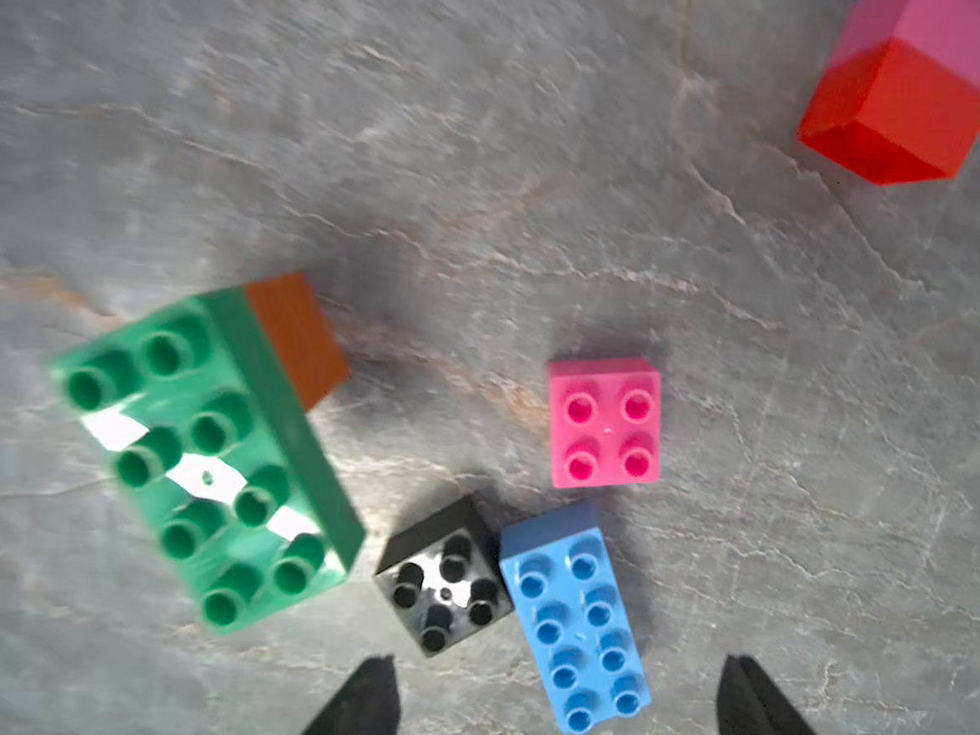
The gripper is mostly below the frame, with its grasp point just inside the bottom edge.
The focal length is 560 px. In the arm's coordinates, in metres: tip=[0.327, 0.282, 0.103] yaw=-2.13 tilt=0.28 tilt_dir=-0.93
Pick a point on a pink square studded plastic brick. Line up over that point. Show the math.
Pink square studded plastic brick: pixel (601, 395)
Going straight down, the gripper lands at: (528, 482)
Error right in the picture ≈ 0.020 m
Error up in the picture ≈ 0.032 m
Picture right, in the arm's axes = (cos(yaw), sin(yaw)) = (cos(-2.13), sin(-2.13)) = (-0.531, -0.848)
Picture up, in the arm's axes = (-sin(yaw), cos(yaw)) = (0.848, -0.531)
Move = error right * picture right + error up * picture up = 0.020 * (-0.531, -0.848) + 0.032 * (0.848, -0.531) = (0.017, -0.034) m
Target = tip + move = (0.327, 0.282) + (0.017, -0.034) = (0.344, 0.248) m
Distance to move = sqrt(0.017^2 + (-0.034)^2) = 0.038 m
Lined up to begin with (within 0.02 m)? 0.038 >= 0.02, so no
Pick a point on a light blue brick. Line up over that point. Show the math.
Light blue brick: pixel (557, 568)
Going straight down, the gripper lands at: (528, 482)
Error right in the picture ≈ 0.008 m
Error up in the picture ≈ -0.019 m
Picture right, in the arm's axes = (cos(yaw), sin(yaw)) = (cos(-2.13), sin(-2.13)) = (-0.531, -0.848)
Picture up, in the arm's axes = (-sin(yaw), cos(yaw)) = (0.848, -0.531)
Move = error right * picture right + error up * picture up = 0.008 * (-0.531, -0.848) + (-0.019) * (0.848, -0.531) = (-0.020, 0.003) m
Target = tip + move = (0.327, 0.282) + (-0.020, 0.003) = (0.307, 0.285) m
Distance to move = sqrt((-0.020)^2 + 0.003^2) = 0.02022 m
Lined up to begin with (within 0.02 m)? 0.02022 >= 0.02, so no
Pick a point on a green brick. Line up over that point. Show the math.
Green brick: pixel (178, 387)
Going straight down, the gripper lands at: (528, 482)
Error right in the picture ≈ -0.071 m
Error up in the picture ≈ 0.044 m
Picture right, in the arm's axes = (cos(yaw), sin(yaw)) = (cos(-2.13), sin(-2.13)) = (-0.531, -0.848)
Picture up, in the arm's axes = (-sin(yaw), cos(yaw)) = (0.848, -0.531)
Move = error right * picture right + error up * picture up = -0.071 * (-0.531, -0.848) + 0.044 * (0.848, -0.531) = (0.075, 0.037) m
Target = tip + move = (0.327, 0.282) + (0.075, 0.037) = (0.402, 0.319) m
Distance to move = sqrt(0.075^2 + 0.037^2) = 0.084 m
Lined up to begin with (within 0.02 m)? 0.084 >= 0.02, so no
